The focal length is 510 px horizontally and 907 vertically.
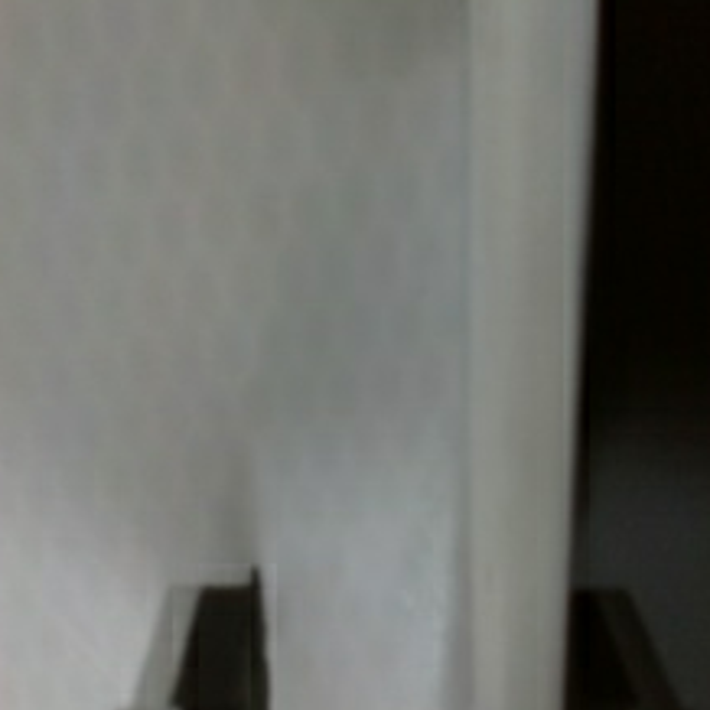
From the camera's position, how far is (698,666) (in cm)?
9.8

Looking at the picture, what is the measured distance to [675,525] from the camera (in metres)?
0.093

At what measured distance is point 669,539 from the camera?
93 millimetres

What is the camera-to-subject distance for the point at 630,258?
0.085 meters

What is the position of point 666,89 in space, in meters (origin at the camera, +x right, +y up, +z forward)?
(0.048, 0.023, 0.079)

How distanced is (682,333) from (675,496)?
17 mm

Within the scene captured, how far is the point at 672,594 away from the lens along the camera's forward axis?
96 mm

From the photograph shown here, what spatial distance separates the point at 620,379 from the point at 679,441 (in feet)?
0.041

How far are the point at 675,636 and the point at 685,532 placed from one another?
0.50 inches

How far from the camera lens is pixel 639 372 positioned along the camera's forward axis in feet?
0.290

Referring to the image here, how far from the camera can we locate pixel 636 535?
0.093 meters

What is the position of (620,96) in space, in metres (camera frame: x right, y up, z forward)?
(0.041, 0.023, 0.080)

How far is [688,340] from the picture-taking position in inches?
3.40

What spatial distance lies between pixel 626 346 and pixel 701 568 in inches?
1.16

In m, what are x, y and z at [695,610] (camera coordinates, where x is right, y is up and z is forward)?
(0.064, -0.027, 0.096)

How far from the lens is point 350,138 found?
0.081 m

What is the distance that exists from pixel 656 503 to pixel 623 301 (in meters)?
0.023
